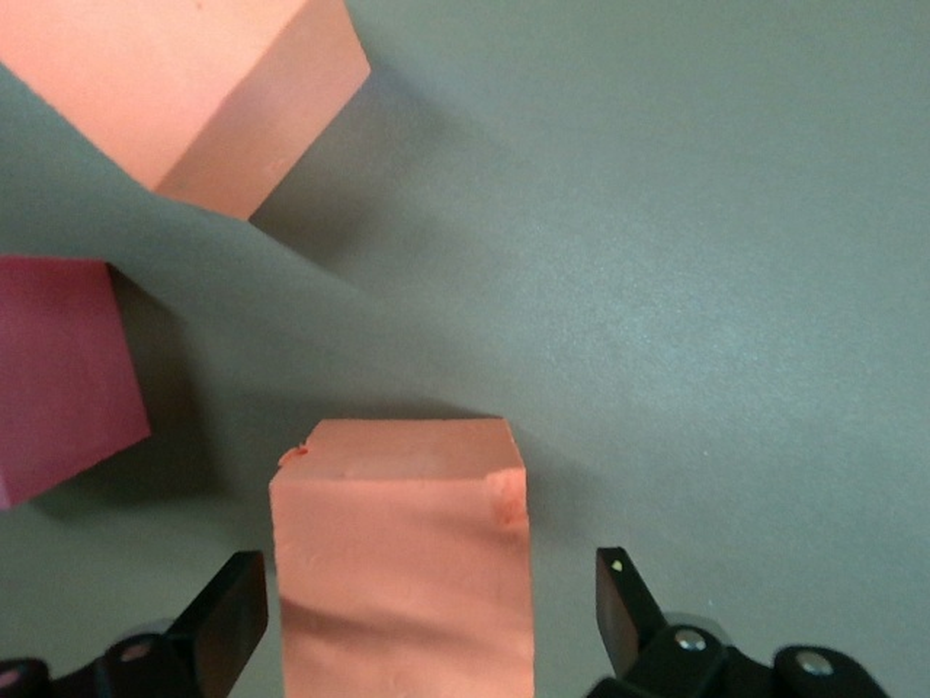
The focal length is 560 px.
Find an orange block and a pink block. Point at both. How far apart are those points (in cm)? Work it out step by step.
Orange block: pixel (205, 95), depth ≈ 11.8 cm
Pink block: pixel (73, 410), depth ≈ 15.6 cm
Difference in the image plane ≈ 9.0 cm
Depth difference = 15.6 - 11.8 = 3.8 cm
Straight-line distance = √(difference in the image plane² + depth difference²) = √(9.0² + 3.8²) = 9.8 cm
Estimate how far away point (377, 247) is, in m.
0.18
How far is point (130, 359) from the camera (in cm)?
18.5
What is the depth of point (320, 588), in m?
0.13
